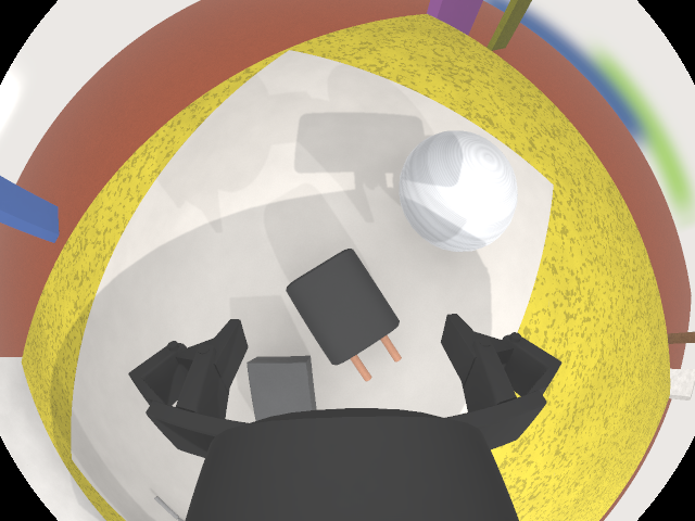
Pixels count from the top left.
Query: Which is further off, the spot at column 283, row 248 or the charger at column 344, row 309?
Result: The spot at column 283, row 248.
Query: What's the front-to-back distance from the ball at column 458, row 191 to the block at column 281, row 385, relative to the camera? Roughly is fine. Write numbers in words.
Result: Two centimetres.
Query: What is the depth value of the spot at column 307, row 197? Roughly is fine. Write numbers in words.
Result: Fifteen centimetres.
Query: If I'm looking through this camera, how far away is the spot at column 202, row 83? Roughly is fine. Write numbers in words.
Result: One hundred four centimetres.
